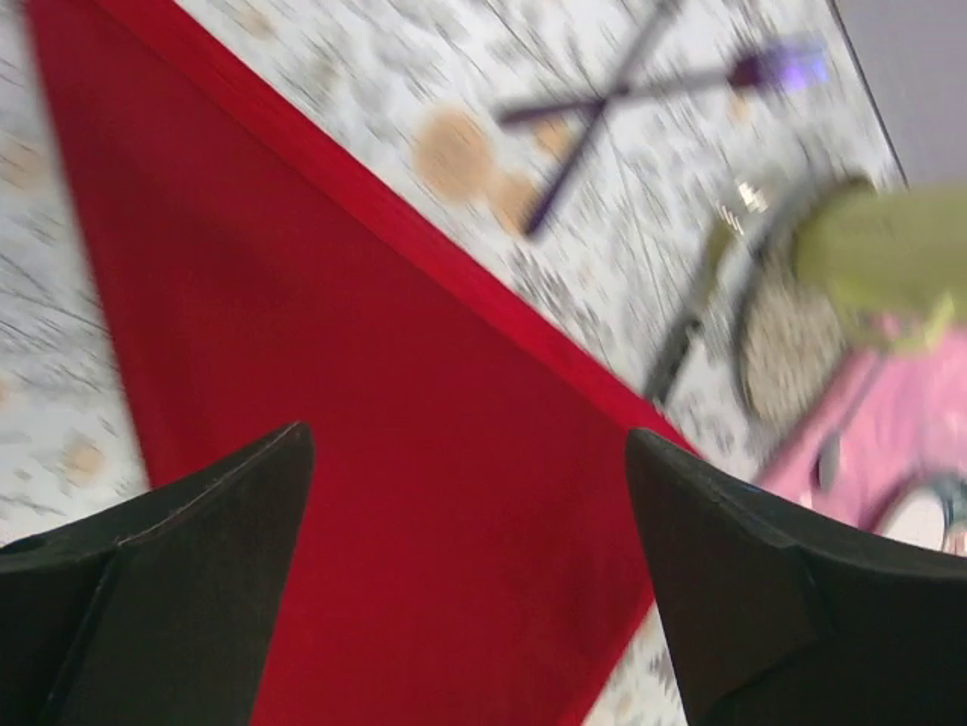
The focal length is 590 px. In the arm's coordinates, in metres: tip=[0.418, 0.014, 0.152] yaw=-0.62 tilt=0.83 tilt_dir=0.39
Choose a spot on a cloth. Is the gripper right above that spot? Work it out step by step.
Cloth: pixel (469, 589)
Where the gripper would land: (321, 356)
Offset right in the image: about 0.077 m
Offset up in the image: about -0.139 m
Image right, in the arm's axes = (cos(yaw), sin(yaw)) = (cos(-0.62), sin(-0.62)) = (0.814, -0.581)
Image up, in the arm's axes = (-sin(yaw), cos(yaw)) = (0.581, 0.814)
Move = offset right * image right + offset up * image up = 0.077 * (0.814, -0.581) + (-0.139) * (0.581, 0.814) = (-0.018, -0.158) m
New position = tip + move = (0.418, 0.014) + (-0.018, -0.158) = (0.400, -0.144) m
Distance to move = sqrt((-0.018)^2 + (-0.158)^2) = 0.159 m
Lined up (within 0.02 m)? 0.159 >= 0.02, so no
